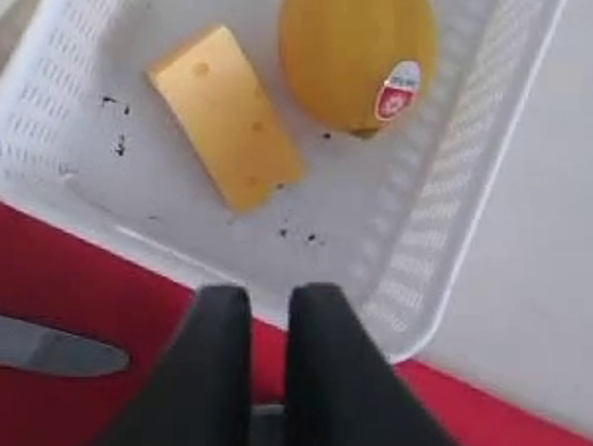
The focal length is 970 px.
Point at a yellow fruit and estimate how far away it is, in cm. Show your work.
Position in the image: (357, 42)
Endpoints: (280, 45), (438, 45)
Size in pixels = 438 − 280 = 158 px
True size ≈ 5.5 cm
Distance = focal length × true size / size in pixels = 970 × 5.5 / 158 = 33.8 cm
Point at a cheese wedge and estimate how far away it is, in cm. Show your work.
Position in the image: (223, 119)
Endpoints: (192, 144), (269, 96)
Size in pixels = √((269 − 192)² + (144 − 96)²) = 91 px
True size ≈ 3.3 cm
Distance = focal length × true size / size in pixels = 970 × 3.3 / 91 = 35.2 cm
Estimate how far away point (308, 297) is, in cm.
11.0
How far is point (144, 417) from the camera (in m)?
0.085
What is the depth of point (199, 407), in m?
0.087
